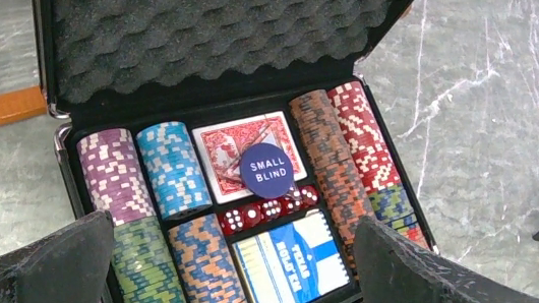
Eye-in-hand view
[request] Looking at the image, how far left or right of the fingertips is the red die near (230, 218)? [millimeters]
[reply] left 10 millimeters
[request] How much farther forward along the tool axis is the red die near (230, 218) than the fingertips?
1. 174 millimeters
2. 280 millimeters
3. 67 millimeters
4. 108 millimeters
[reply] 4
